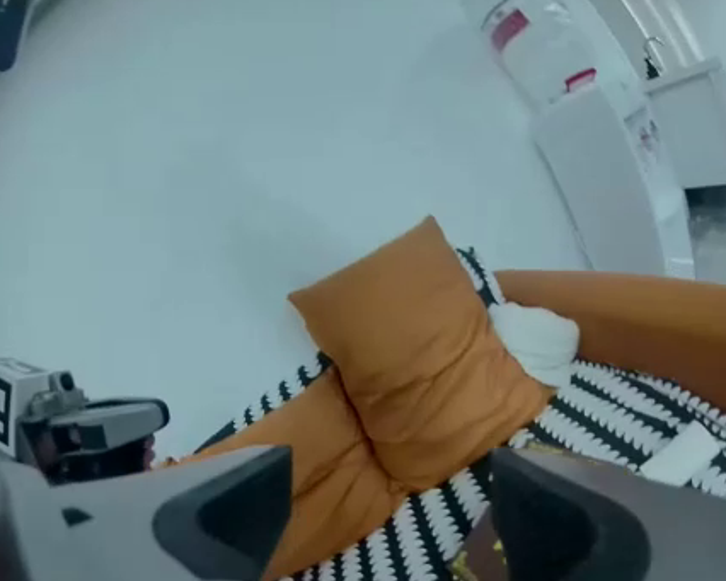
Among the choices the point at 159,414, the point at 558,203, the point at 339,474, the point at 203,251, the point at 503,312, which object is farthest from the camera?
the point at 558,203

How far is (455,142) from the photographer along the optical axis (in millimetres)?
678

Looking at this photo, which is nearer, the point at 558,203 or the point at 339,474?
the point at 339,474

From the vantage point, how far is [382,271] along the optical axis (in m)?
0.55

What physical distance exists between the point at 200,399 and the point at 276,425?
0.30 meters

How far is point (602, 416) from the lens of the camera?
0.939 feet

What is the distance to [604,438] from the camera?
255 millimetres

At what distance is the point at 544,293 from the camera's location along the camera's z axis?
464mm

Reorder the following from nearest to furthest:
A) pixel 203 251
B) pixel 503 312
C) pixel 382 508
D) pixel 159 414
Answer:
pixel 159 414, pixel 382 508, pixel 503 312, pixel 203 251

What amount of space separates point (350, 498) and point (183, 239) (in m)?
0.72

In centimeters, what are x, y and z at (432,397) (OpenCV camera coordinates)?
(12.6, 19.6, 43.4)

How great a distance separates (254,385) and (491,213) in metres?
0.84

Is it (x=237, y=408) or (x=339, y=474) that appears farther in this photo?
(x=237, y=408)

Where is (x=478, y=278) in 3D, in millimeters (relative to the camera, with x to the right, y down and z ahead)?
(302, -36, 642)

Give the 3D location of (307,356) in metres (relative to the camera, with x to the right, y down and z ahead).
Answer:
(-0.148, 0.174, 0.658)

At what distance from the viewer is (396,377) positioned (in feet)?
1.52

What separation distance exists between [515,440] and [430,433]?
160 millimetres

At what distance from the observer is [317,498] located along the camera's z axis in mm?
415

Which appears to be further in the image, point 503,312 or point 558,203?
point 558,203

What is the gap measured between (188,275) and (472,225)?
78.6 centimetres

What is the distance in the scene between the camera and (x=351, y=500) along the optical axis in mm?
403

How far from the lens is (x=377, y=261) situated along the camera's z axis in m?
0.57

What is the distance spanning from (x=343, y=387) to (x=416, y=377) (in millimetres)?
182
